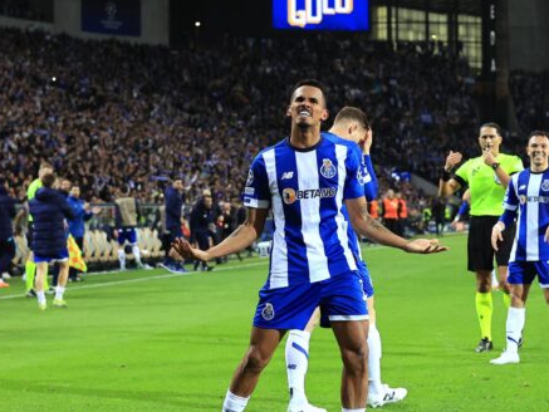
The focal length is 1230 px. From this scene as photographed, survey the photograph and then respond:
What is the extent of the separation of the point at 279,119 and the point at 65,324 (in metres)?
51.9

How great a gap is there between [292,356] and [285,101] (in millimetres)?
62222

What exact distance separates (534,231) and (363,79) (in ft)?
214

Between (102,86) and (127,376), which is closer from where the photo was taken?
(127,376)

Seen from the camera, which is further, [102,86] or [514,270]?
[102,86]

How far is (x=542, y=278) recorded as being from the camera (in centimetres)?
1233

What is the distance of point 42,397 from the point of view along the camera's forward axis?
1064 centimetres

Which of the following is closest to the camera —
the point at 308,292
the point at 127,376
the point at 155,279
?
the point at 308,292

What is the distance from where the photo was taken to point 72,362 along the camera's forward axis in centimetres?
1313

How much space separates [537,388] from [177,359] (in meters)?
4.19

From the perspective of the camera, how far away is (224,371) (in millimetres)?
12182

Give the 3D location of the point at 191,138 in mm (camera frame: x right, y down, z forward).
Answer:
(-3864, -3134, 57742)

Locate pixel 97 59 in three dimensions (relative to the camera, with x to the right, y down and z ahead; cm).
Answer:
(-879, -727, 6165)

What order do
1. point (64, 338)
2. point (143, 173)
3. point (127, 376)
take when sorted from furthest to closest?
point (143, 173)
point (64, 338)
point (127, 376)

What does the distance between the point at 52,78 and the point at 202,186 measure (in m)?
11.4

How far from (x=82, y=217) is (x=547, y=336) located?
14323 mm

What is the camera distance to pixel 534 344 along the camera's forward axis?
13971 mm

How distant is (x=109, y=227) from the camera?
31977 mm

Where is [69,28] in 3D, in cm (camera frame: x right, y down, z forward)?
(-1080, -938, 6558)

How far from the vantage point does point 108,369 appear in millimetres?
12438

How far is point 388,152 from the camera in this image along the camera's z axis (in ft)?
240

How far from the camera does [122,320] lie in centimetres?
1790

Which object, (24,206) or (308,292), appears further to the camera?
(24,206)
